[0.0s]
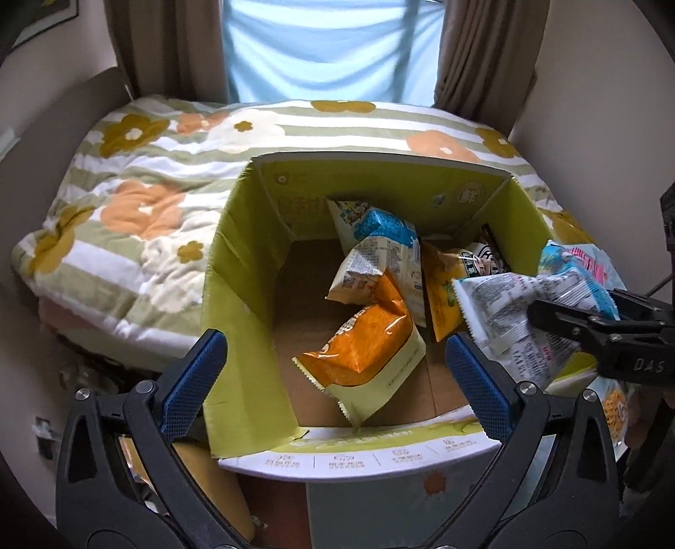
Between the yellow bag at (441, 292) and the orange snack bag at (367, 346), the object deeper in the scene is the yellow bag.
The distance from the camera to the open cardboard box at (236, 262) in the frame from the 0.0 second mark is 0.198 m.
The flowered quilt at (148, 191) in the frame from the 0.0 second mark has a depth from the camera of 0.579 m.
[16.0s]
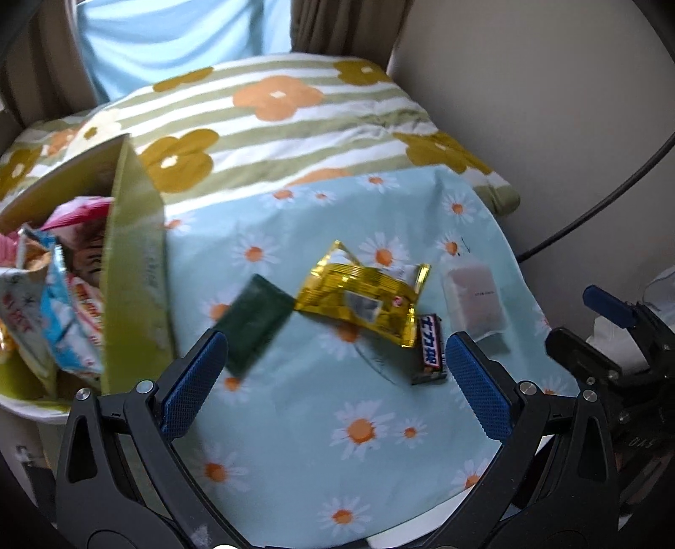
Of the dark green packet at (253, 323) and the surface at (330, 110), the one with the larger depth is the surface at (330, 110).
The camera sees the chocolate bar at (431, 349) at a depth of 0.238 m.
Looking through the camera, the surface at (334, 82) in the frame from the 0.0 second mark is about 1.146 m away.
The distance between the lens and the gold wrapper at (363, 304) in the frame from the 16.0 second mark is 0.230 m.
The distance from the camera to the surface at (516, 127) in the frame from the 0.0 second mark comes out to 1.062 m.
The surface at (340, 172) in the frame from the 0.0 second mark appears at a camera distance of 0.247 m.
